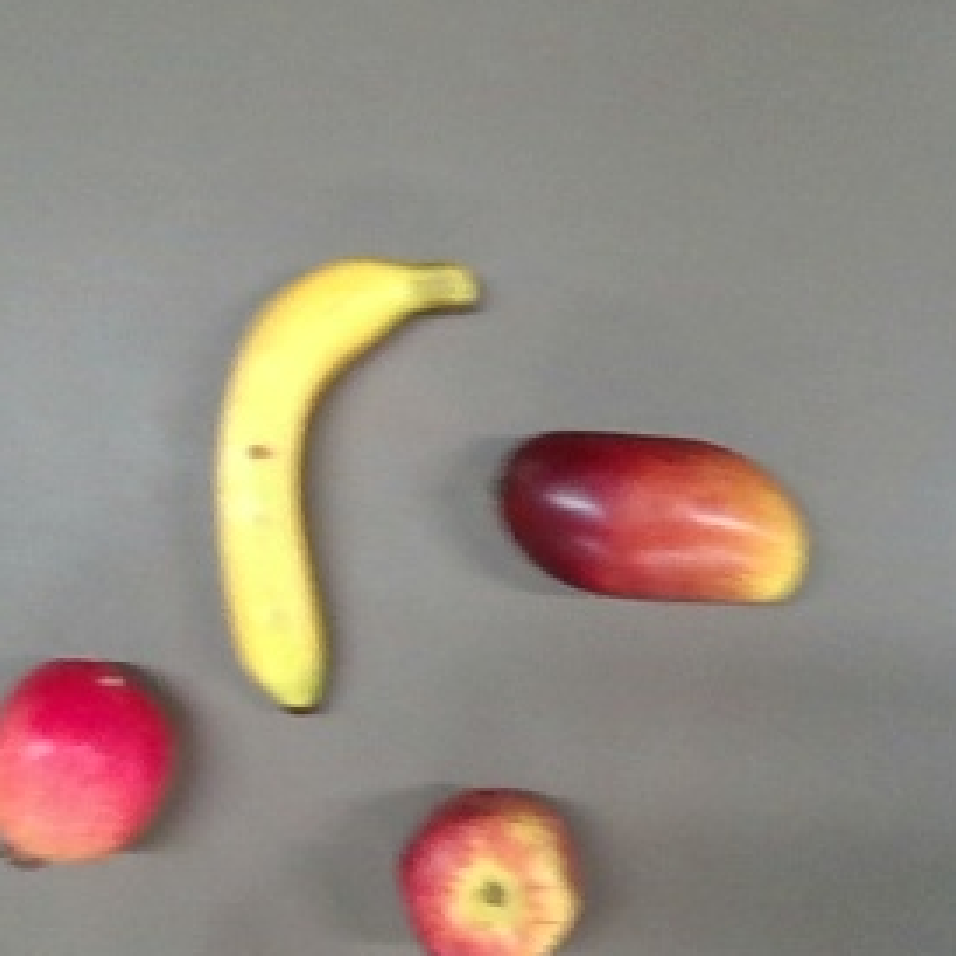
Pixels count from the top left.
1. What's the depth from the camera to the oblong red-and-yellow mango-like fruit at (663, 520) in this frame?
517 millimetres
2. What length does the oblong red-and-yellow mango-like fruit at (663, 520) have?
122 millimetres
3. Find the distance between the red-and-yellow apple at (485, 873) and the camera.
517 millimetres
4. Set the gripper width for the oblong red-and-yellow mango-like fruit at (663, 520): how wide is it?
61 millimetres
